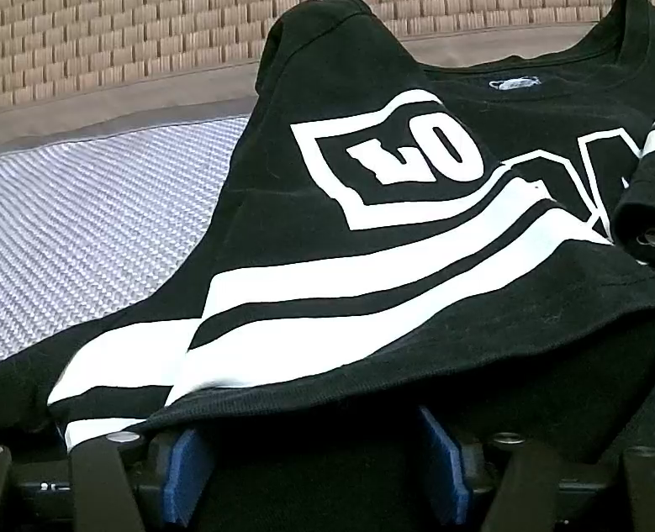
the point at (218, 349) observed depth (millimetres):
138
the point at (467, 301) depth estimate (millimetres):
148
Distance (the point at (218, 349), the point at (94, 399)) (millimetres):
31
